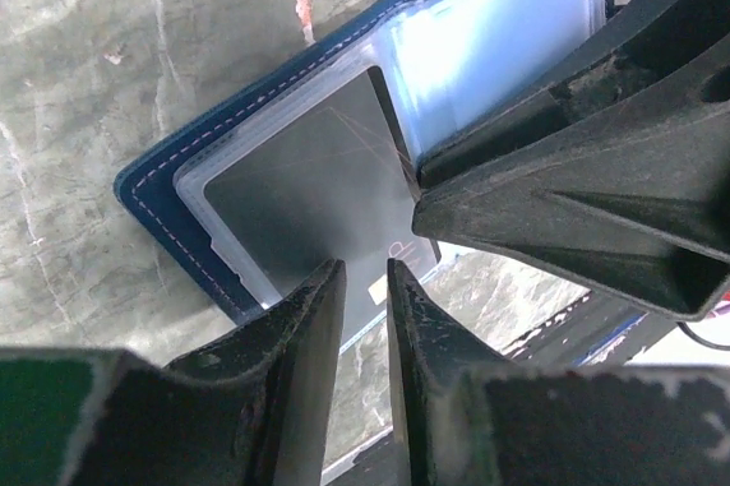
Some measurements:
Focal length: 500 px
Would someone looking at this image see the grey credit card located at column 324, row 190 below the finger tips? No.
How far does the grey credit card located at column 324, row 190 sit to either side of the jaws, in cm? Approximately 1.7 cm to the left.
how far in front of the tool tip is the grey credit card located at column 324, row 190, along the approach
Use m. Roughly 0.010 m.
